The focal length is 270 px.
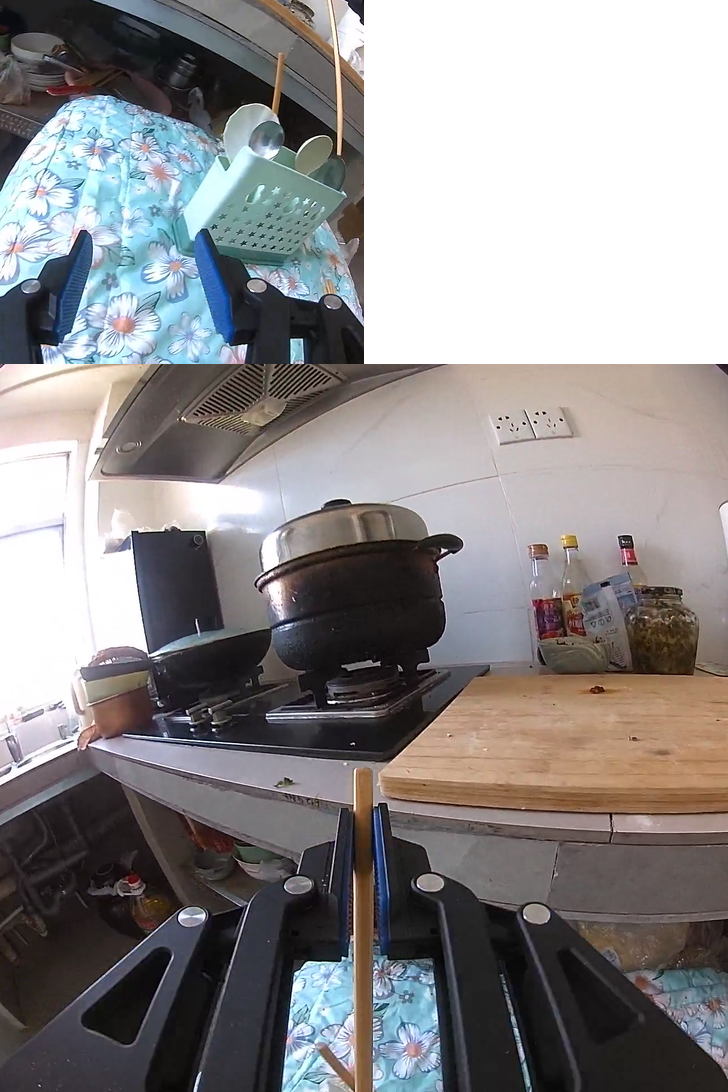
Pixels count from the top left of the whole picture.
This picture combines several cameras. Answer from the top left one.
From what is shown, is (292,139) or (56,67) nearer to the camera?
(56,67)

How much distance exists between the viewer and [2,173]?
2.521 ft

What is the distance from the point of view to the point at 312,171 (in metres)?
0.332

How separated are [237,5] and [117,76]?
393 mm

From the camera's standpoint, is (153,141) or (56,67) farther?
(56,67)

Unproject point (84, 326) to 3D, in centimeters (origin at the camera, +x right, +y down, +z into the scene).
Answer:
(-7.5, 12.0, 18.3)

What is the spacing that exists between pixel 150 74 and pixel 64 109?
0.490m

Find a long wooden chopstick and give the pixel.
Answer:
(337, 68)

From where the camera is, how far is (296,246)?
356mm

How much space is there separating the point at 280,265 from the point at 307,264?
71mm

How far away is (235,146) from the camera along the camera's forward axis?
0.297 m

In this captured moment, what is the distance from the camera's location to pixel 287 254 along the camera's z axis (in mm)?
366

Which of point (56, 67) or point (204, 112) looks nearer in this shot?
point (56, 67)

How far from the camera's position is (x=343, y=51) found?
665 millimetres

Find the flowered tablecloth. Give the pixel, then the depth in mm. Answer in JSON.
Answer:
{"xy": [99, 199], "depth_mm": 280}

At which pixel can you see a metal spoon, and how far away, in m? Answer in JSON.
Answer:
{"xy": [268, 143], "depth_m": 0.284}

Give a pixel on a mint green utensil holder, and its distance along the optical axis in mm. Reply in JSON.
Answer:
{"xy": [264, 209], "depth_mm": 280}

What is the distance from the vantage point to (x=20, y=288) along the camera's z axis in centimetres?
6.7

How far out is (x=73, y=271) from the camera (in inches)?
3.36

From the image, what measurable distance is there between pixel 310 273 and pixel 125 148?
352 mm

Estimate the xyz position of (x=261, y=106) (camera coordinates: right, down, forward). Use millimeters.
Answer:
(91, -82, 280)
